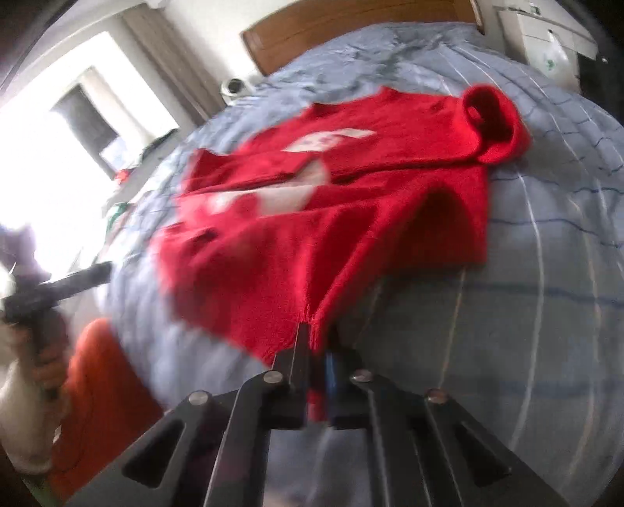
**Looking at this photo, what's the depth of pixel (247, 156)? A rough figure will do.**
Approximately 34 centimeters.

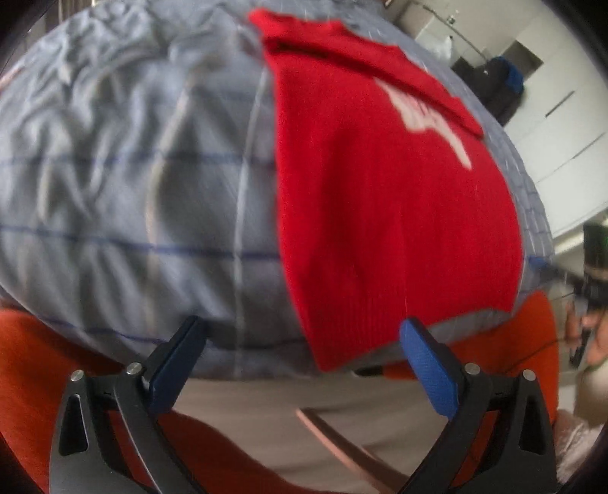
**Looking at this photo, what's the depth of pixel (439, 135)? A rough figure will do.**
Approximately 20 centimeters.

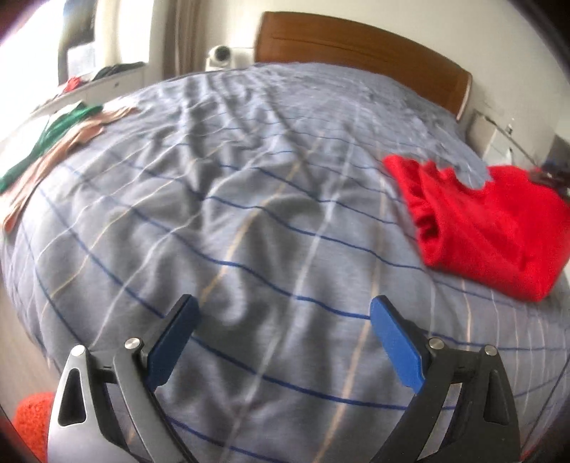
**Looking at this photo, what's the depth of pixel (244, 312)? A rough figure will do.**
Approximately 12 centimeters.

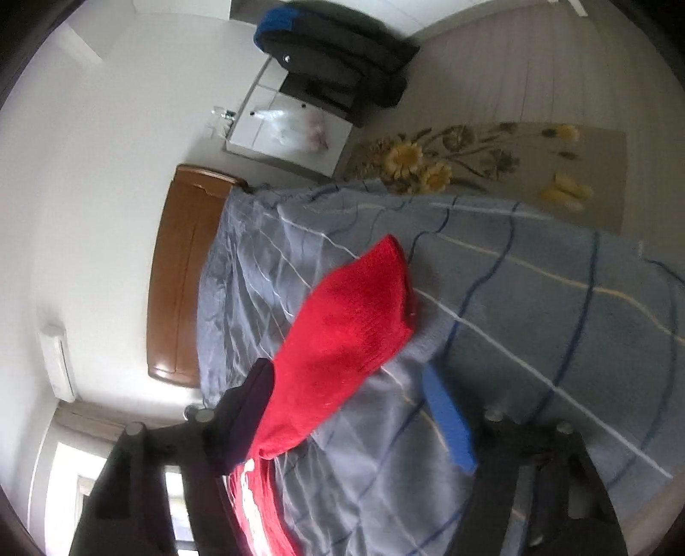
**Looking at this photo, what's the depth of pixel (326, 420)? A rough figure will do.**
Approximately 18 centimeters.

